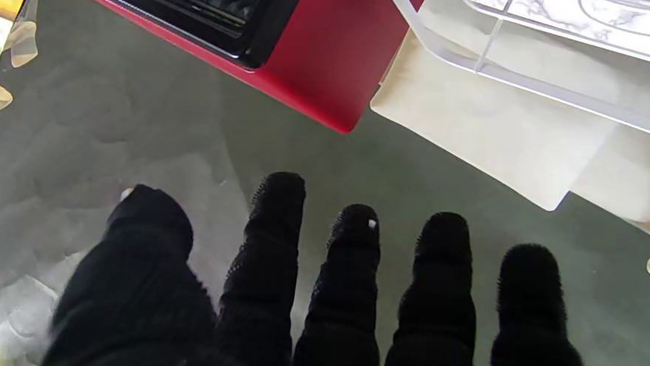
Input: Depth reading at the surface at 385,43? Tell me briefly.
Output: Approximately 362 millimetres.
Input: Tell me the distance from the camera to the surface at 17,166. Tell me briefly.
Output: Close to 860 millimetres.
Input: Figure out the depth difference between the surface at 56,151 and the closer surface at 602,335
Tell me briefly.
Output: About 311 millimetres further away.
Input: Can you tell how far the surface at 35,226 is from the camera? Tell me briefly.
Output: Close to 828 millimetres.
